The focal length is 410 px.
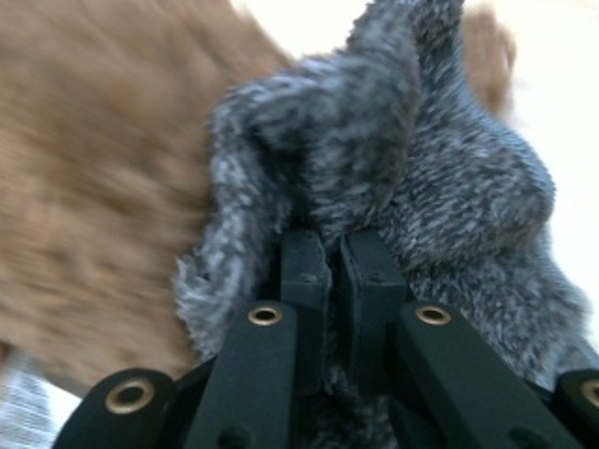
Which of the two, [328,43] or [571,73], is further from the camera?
[328,43]

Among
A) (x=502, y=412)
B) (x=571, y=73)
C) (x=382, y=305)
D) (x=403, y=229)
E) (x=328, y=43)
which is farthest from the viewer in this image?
(x=328, y=43)

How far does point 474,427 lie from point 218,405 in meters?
0.031

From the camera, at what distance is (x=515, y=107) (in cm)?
18.1

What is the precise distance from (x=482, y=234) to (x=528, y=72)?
131 mm

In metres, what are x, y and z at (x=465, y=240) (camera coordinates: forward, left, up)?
(0.096, -0.039, -0.004)

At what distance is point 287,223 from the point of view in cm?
9.3

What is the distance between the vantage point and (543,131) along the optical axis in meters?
0.174

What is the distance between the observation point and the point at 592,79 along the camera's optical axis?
17.9 centimetres

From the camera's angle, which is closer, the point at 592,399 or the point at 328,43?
the point at 592,399

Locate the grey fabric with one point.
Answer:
(418, 178)

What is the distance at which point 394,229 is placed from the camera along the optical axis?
0.321 feet

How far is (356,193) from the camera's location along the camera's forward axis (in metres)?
0.091

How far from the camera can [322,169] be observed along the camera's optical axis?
8.9 cm

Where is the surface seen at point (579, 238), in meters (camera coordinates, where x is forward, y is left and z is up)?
(0.155, -0.106, -0.005)

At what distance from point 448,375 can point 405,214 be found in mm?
48

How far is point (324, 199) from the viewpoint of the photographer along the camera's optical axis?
91mm
